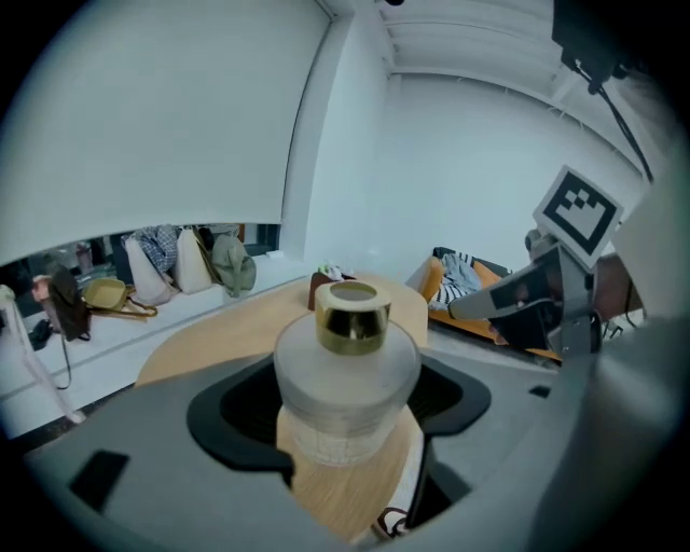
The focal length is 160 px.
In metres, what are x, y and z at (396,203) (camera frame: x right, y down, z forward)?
(0.593, -0.793, 1.729)

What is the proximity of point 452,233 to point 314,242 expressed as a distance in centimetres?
147.6

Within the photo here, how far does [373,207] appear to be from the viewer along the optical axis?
1835 millimetres

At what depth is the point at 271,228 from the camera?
112.3 centimetres

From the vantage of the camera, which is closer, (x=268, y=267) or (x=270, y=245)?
(x=268, y=267)

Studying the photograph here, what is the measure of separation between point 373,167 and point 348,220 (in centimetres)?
75.1

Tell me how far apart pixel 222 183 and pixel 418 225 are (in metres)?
1.783

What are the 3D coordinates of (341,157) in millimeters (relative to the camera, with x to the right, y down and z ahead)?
(-21, -847, 1058)

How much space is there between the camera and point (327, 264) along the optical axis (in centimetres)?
45.0

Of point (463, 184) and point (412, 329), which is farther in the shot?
point (463, 184)

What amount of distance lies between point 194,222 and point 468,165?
2.349 metres

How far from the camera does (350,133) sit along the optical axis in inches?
41.31

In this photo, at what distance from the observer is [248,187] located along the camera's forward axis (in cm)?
75.5

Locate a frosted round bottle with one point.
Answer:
[346,371]

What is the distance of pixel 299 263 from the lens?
1.064 metres

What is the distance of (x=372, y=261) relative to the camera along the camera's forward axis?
1.990 m

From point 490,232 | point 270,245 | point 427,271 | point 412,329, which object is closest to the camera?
point 412,329

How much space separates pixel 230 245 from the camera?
0.649 meters
